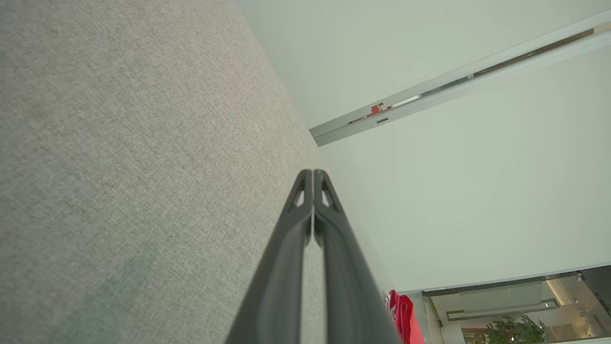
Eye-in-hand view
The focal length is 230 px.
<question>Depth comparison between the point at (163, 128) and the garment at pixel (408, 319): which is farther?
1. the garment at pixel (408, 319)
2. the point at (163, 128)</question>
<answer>1.</answer>
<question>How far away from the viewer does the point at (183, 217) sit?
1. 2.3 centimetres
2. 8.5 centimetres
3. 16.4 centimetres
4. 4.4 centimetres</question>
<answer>3.</answer>
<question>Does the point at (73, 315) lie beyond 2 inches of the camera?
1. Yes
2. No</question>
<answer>1.</answer>
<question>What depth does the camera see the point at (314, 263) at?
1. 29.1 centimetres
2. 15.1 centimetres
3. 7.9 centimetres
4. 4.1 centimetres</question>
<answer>1.</answer>
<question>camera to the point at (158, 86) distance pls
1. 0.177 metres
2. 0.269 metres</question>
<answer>1.</answer>
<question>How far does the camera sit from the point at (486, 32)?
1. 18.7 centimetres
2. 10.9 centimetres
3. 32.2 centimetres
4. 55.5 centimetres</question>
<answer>4.</answer>
